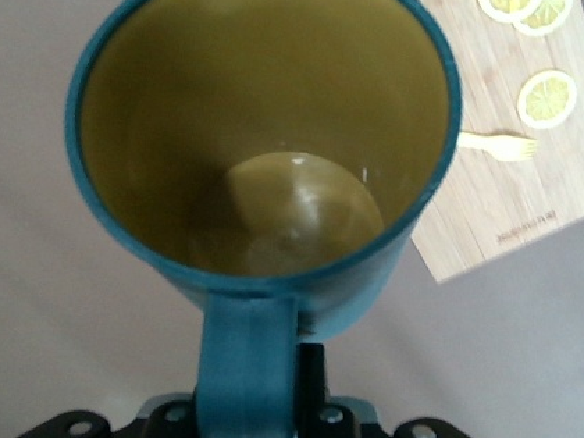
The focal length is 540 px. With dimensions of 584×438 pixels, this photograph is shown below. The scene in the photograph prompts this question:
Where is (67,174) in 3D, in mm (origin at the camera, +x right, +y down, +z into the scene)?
(-230, -46, 553)

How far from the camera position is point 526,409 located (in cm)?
82.6

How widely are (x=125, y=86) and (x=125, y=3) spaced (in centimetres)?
2.0

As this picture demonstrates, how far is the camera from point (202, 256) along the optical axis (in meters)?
0.187

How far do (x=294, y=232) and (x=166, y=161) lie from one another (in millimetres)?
53

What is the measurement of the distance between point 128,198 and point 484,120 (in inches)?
18.41

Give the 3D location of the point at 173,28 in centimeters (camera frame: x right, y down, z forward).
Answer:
(-3.0, -4.8, 13.3)

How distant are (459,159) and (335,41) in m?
0.448

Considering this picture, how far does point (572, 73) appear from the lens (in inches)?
19.98

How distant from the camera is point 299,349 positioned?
158mm

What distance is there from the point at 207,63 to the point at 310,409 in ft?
0.307

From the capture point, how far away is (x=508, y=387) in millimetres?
793

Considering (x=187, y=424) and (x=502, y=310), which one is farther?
(x=502, y=310)

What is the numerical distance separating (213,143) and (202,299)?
2.91 inches

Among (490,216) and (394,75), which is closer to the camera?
(394,75)

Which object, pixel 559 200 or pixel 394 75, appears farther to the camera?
pixel 559 200

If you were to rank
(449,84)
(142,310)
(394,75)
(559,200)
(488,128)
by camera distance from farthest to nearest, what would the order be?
(142,310) → (559,200) → (488,128) → (394,75) → (449,84)

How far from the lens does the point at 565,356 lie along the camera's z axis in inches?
30.03

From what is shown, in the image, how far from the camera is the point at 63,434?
111 millimetres

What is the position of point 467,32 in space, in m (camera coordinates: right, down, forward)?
(0.161, -0.170, 0.479)

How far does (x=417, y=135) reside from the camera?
5.22 inches

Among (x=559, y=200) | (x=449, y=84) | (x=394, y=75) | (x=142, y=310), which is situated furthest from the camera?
(x=142, y=310)

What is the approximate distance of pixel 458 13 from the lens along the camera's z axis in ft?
1.539
